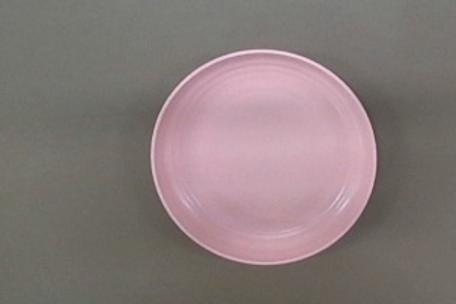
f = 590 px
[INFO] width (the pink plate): 7.7 inches
